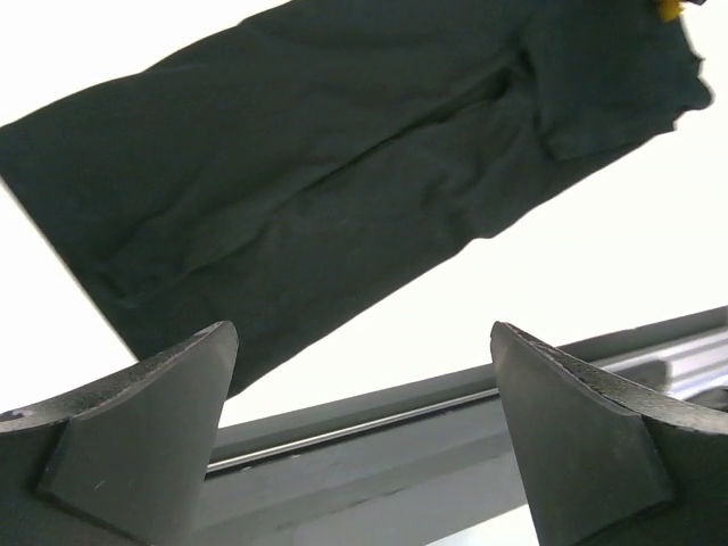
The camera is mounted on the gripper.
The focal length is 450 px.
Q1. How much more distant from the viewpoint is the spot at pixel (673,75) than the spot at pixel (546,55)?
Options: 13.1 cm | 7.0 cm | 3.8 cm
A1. 7.0 cm

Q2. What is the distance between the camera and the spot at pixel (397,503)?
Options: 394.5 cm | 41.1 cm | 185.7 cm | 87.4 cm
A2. 41.1 cm

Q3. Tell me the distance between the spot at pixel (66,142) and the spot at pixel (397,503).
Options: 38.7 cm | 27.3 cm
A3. 38.7 cm

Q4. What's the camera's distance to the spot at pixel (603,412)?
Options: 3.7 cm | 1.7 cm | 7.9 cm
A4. 7.9 cm

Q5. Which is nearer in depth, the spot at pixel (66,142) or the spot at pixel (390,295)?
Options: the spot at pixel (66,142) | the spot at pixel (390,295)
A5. the spot at pixel (66,142)

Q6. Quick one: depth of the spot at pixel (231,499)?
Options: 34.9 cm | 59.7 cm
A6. 34.9 cm

